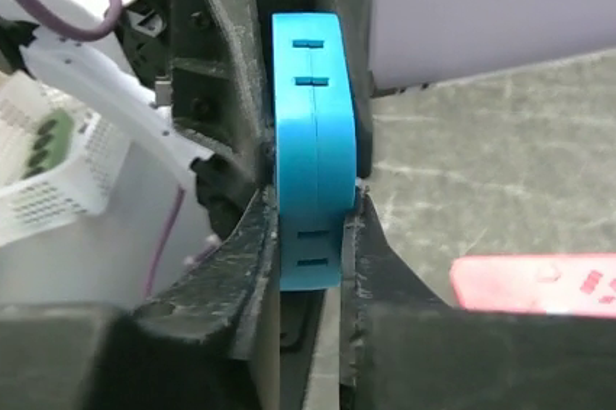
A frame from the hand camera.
Input: The blue plug — how long is it?
Output: 6.8 centimeters
Input: Width across the blue plug, please.
Output: 1.7 centimeters
Input: Estimate the true distance between the blue plug @ [315, 123] and the pink block @ [548, 287].
Output: 34.0 centimeters
